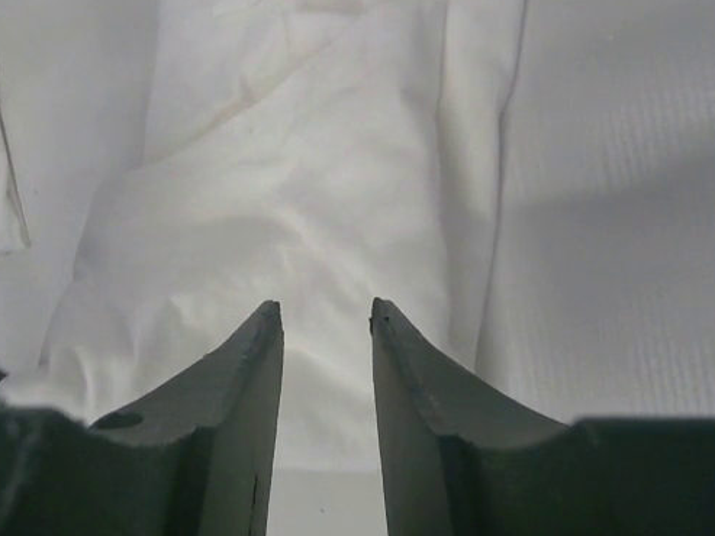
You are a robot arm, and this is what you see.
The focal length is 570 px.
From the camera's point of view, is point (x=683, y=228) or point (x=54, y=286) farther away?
point (x=54, y=286)
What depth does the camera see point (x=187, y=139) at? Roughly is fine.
34 cm
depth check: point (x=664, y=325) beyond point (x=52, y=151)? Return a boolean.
false
